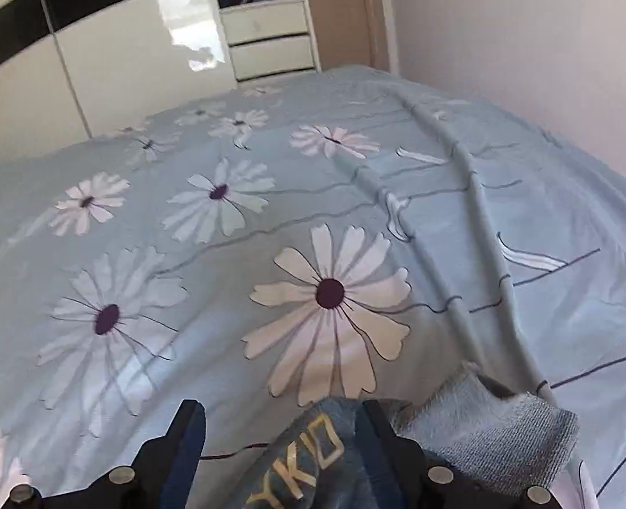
The surface at (529, 289) and the surface at (55, 108): which one is nearer to the camera?
(1) the surface at (55, 108)
(2) the surface at (529, 289)

(2) the surface at (529, 289)

Relative to the camera, is the surface at (114, 302) farther off than the surface at (132, 49)?
(1) Yes
(2) No

(2) No

which one closer to camera, the surface at (553, 373) or the surface at (365, 128)?
(1) the surface at (553, 373)
(2) the surface at (365, 128)

(1) the surface at (553, 373)

